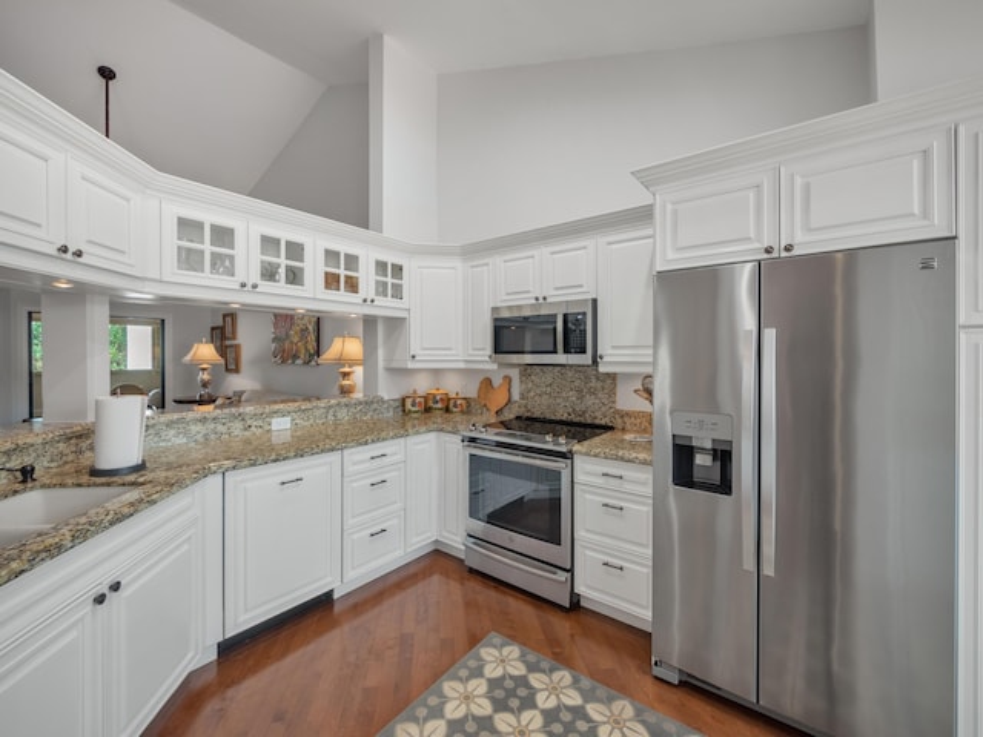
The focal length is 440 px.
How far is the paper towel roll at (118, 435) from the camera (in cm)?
180.1
